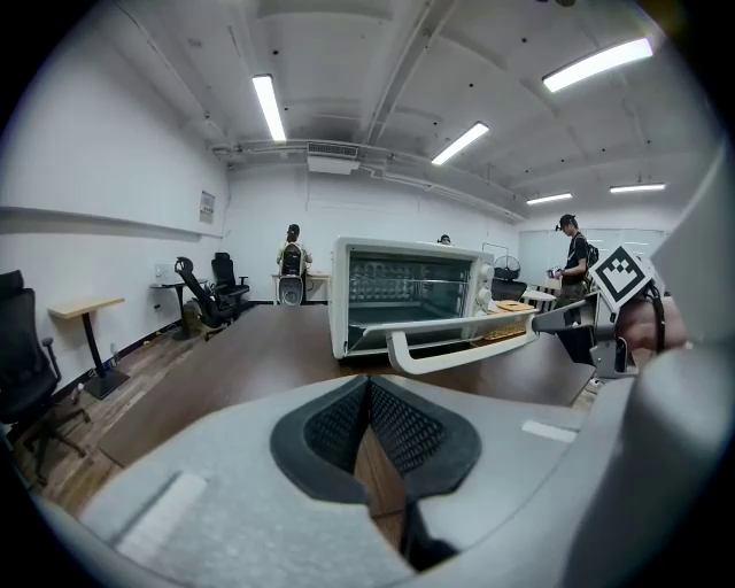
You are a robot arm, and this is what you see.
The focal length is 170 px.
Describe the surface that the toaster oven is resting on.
It is resting on a brown tabletop.
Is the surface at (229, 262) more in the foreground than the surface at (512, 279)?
No
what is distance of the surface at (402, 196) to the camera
About 3.69 meters
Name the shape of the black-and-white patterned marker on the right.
Square, tilted like a diamond
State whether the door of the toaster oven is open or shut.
The toaster oven's door is open.
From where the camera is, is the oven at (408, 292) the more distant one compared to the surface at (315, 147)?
No
